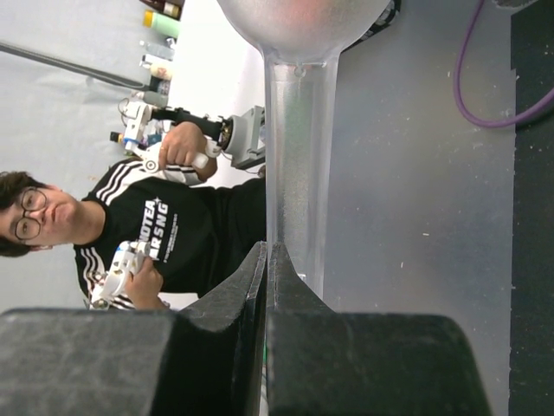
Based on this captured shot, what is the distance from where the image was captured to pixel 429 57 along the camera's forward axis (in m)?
0.47

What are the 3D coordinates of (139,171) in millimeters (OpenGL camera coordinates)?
(-480, 117, -1133)

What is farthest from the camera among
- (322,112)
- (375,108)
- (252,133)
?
(252,133)

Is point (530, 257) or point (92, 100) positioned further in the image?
point (92, 100)

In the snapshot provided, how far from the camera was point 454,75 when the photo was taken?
424 mm

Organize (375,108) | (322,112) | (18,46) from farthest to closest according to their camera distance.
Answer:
(18,46), (375,108), (322,112)

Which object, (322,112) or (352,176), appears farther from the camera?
(352,176)

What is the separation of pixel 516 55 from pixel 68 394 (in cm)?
46.2

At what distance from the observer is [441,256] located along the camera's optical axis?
1.317 ft

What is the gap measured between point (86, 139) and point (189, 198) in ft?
4.14

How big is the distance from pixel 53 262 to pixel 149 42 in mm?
1450

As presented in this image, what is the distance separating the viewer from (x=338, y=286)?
1.837 feet

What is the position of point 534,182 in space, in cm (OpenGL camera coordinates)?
(24.3, 2.3, -32.5)

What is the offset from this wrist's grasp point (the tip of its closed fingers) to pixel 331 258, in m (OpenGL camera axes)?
(0.089, -0.072, -0.440)

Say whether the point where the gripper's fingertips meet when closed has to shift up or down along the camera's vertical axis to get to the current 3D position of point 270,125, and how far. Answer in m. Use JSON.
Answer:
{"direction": "up", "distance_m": 0.050}

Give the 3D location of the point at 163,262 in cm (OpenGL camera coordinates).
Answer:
(-39.0, -18.1, -109.9)

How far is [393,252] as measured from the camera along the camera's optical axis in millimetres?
469

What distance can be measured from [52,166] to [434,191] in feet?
7.07

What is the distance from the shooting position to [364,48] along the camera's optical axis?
0.60 meters

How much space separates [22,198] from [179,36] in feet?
5.20

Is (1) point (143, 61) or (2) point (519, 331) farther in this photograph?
(1) point (143, 61)

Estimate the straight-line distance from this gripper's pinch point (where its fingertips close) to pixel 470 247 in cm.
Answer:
30.8

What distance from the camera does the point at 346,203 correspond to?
578 millimetres

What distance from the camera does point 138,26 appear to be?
6.908ft

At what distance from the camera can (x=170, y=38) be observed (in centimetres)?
213.0

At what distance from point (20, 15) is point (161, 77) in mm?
787

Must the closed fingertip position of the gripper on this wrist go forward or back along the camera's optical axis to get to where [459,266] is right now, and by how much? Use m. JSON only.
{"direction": "forward", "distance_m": 0.231}
